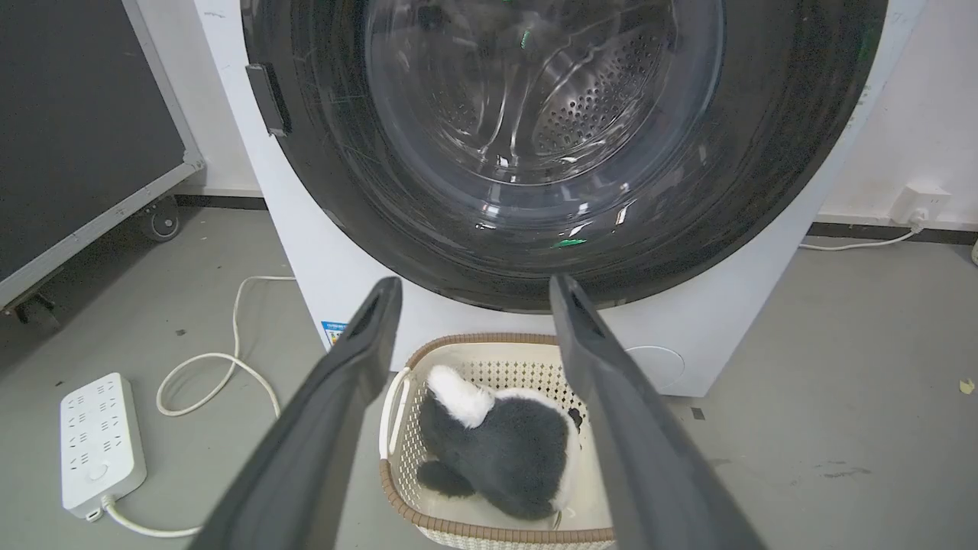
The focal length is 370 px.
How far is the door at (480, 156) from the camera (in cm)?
32.5
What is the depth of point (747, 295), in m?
0.438
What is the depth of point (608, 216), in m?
0.390
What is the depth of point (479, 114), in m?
0.389
